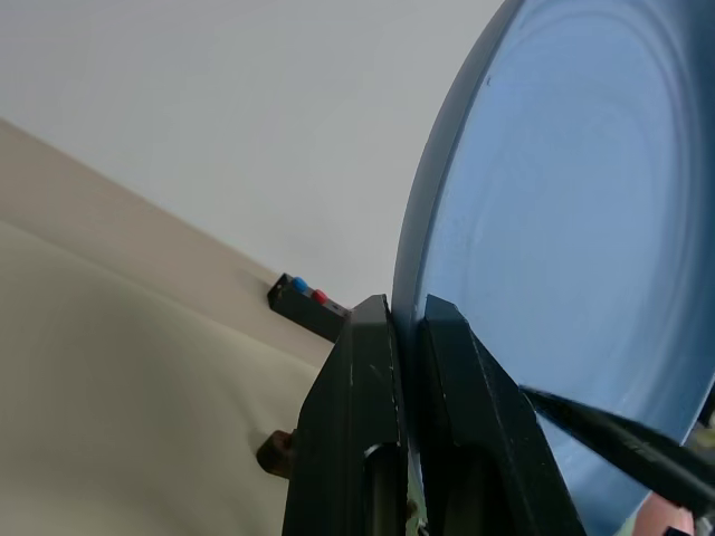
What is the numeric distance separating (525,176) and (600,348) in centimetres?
9.8

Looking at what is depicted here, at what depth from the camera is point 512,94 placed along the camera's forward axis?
0.373 ft

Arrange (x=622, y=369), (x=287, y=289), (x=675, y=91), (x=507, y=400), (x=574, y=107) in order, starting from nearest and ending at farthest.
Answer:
(x=507, y=400), (x=574, y=107), (x=675, y=91), (x=622, y=369), (x=287, y=289)

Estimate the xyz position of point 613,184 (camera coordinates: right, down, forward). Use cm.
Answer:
(9.1, -3.2, 15.6)

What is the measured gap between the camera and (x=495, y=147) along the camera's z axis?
0.114 m

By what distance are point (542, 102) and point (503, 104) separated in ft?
0.056

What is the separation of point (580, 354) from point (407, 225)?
0.125 m

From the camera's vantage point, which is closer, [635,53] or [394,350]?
[394,350]

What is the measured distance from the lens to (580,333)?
0.553ft

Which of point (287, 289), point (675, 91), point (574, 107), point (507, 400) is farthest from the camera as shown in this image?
point (287, 289)

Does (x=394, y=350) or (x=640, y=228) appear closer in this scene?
(x=394, y=350)

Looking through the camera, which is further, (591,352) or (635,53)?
(591,352)

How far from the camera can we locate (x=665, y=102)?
0.160 meters

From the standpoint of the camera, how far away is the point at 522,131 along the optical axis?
4.70 inches

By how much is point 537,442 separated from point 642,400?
174 millimetres

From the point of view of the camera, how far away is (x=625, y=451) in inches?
5.26

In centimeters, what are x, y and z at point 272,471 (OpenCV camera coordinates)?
(-6.2, 14.3, 31.6)

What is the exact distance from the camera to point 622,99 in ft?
0.477

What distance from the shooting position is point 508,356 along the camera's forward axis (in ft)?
0.451

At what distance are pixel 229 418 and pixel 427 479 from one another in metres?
0.298

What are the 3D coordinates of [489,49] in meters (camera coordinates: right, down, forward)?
(0.025, -0.042, 0.082)

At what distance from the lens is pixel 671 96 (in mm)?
160

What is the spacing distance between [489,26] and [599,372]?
154 millimetres
